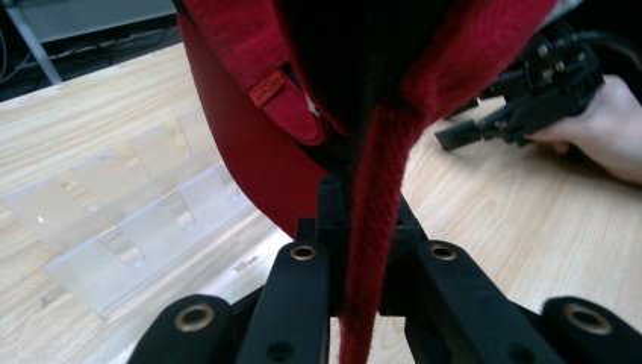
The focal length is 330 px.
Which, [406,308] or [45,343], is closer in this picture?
[406,308]

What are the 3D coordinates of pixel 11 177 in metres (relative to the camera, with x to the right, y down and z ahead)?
(-0.275, -0.005, 0.287)

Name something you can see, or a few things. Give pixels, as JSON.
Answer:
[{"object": "clear ridged plastic tray", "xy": [114, 234]}]

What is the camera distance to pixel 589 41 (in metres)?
0.25

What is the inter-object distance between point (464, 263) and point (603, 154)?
311 mm

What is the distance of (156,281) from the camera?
231mm

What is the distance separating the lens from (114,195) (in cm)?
24.1

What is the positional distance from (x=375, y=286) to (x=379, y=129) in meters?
0.03

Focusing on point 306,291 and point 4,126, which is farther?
point 4,126

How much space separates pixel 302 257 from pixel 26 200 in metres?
0.22

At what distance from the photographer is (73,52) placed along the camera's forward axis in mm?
1696

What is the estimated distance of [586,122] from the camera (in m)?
0.27

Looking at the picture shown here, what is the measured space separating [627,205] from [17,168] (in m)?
0.56

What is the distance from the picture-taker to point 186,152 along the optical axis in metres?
0.27

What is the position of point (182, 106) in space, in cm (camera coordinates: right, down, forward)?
(-16.1, -8.8, 37.3)

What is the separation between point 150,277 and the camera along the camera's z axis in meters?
0.23

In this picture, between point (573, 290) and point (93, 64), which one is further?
point (93, 64)

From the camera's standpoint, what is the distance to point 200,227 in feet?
0.78
